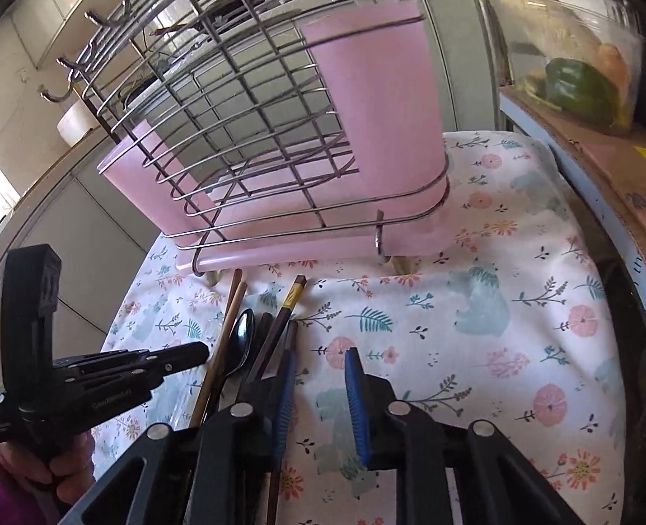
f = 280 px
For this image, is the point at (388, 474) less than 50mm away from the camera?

no

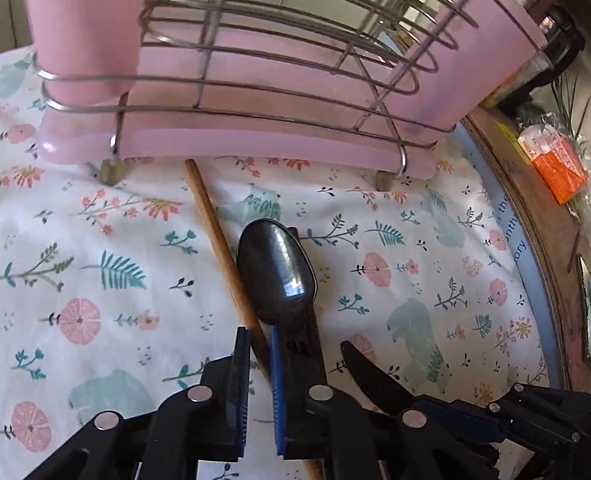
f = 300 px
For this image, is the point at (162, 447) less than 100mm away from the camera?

yes

